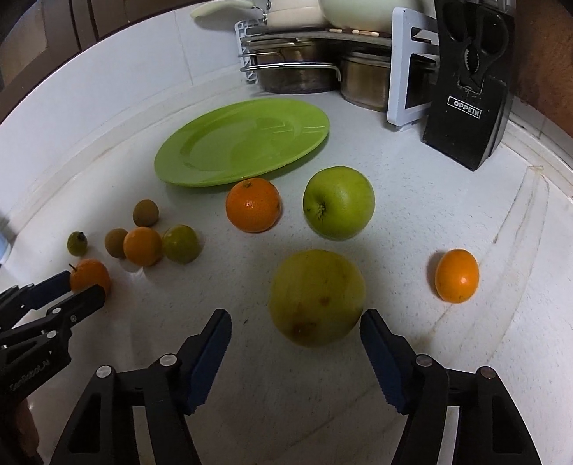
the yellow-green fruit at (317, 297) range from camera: 0.097 meters.
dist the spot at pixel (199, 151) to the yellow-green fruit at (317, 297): 0.257 meters.
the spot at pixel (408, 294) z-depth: 0.137 meters.
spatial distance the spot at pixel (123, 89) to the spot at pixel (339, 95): 0.440 meters.
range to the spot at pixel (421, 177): 0.210 meters.
